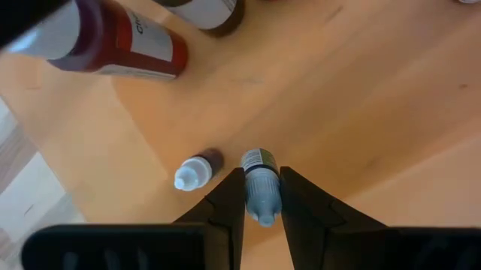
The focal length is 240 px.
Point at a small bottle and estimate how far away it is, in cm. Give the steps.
Pixel: (201, 167)
Opposite edges: (188, 159), (208, 181)
Size in the image = √((208 - 188)² + (181 - 159)²) = 30 px
True size ≈ 1.8 cm
Distance from the camera = focal length · true size / size in the image = 240 · 1.8 / 30 = 14.4 cm
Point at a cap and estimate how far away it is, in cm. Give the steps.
Pixel: (47, 42)
Opposite edges: (39, 23), (63, 55)
Size in the image = √((63 - 39)² + (55 - 23)²) = 40 px
True size ≈ 1.3 cm
Distance from the camera = focal length · true size / size in the image = 240 · 1.3 / 40 = 7.8 cm
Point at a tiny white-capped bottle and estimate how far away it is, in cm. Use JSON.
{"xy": [263, 192], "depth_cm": 9.4}
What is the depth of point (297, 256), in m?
0.077
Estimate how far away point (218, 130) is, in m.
0.172
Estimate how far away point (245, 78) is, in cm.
16.1
